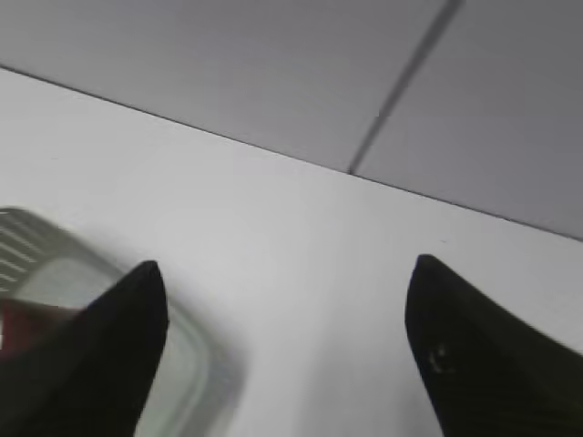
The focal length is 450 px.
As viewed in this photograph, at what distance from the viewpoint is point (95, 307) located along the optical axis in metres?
0.094

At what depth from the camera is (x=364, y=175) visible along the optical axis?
1.391 ft

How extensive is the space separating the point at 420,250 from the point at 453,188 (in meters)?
0.063

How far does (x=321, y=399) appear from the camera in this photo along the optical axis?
0.368m

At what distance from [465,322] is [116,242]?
36.6 centimetres

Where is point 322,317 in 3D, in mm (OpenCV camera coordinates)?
(26, 100, 387)

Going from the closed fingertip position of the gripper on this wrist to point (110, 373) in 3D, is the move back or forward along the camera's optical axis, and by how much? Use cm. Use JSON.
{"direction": "back", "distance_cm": 3.4}

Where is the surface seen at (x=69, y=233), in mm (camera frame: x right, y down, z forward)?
(-183, 26, 368)

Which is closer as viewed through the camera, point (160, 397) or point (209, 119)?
point (160, 397)

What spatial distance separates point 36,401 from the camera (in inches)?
2.48

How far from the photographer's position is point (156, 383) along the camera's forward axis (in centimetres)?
36.7

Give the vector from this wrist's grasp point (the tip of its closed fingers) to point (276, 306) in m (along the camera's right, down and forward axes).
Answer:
(-0.014, 0.065, 0.267)

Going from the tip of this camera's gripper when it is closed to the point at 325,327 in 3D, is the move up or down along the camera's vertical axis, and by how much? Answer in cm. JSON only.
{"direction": "down", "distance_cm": 8.3}

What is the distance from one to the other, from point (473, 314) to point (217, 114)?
0.341m

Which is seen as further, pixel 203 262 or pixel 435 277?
pixel 203 262

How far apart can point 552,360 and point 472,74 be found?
22.0 cm

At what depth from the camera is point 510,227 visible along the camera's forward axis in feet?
1.373

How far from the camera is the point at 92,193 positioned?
0.413 metres

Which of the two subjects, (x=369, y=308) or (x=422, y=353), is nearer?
(x=422, y=353)

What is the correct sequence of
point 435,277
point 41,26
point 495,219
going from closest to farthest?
1. point 435,277
2. point 41,26
3. point 495,219

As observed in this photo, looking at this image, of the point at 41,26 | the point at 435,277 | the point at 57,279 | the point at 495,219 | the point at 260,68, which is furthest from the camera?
the point at 495,219

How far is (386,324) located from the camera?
0.388 m

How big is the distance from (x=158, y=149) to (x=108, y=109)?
0.066 meters

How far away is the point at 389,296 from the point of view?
0.395 m

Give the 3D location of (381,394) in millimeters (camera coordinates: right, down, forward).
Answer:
(72, 159, 371)

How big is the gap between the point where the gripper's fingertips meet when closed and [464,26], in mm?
181

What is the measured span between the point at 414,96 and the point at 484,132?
5.7 centimetres
